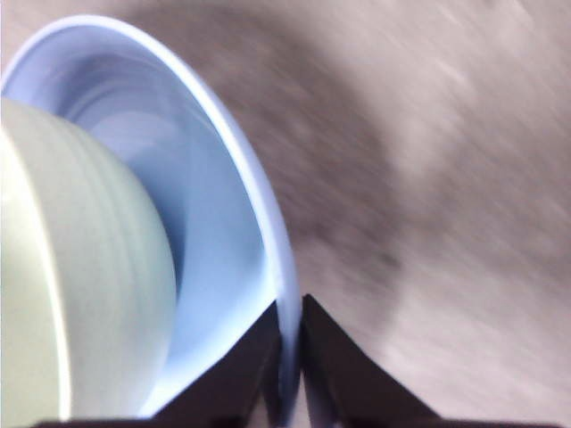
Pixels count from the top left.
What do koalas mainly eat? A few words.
Eucalyptus leaves
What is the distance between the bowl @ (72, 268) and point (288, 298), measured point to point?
~5.0 centimetres
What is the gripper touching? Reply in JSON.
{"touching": "rim of a round, curved dish"}
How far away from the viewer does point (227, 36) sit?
~14.6 centimetres
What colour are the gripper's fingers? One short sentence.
The gripper's fingers are black.
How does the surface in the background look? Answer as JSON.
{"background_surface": "mottled and blurry"}
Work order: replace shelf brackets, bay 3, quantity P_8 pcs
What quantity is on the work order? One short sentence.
The quantity is P_8 pcs.
